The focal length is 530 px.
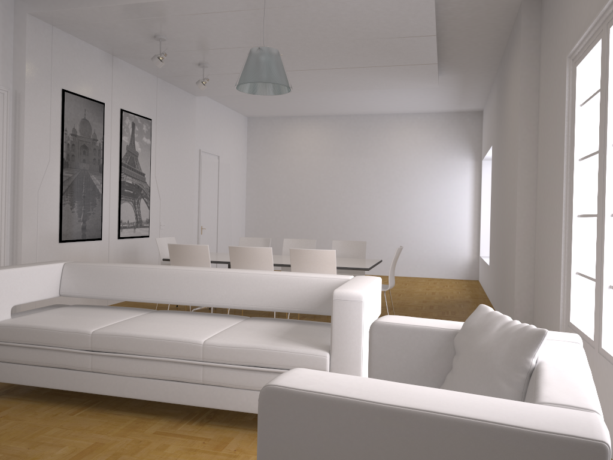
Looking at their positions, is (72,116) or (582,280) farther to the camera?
(72,116)

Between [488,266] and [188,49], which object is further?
[488,266]

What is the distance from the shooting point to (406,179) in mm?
11379

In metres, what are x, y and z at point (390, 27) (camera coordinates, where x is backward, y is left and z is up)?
(-5.77, -0.91, 2.08)

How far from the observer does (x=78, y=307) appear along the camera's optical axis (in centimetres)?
402

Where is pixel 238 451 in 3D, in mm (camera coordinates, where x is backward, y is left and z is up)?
(-2811, 360, -1231)

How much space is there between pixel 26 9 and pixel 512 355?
595 cm

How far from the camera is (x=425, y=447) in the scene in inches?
45.4

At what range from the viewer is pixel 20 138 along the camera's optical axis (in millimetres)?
5611

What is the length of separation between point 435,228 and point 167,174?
18.8 ft

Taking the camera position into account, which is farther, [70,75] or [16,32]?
[70,75]

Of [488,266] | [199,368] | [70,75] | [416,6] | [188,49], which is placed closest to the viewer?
[199,368]

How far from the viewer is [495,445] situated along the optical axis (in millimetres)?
1095

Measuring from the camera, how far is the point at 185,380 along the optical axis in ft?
10.2

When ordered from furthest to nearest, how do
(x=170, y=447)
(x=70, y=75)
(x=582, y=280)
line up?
1. (x=70, y=75)
2. (x=582, y=280)
3. (x=170, y=447)

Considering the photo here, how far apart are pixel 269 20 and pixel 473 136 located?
6.64m

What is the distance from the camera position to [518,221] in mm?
5414

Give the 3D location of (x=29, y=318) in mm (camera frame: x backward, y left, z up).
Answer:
(-3566, 1860, -672)

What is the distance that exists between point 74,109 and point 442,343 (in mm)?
5679

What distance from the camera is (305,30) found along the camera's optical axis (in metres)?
5.92

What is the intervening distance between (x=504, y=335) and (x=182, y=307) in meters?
5.84

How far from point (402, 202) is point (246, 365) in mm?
8803

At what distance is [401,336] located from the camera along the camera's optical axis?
2.10 m
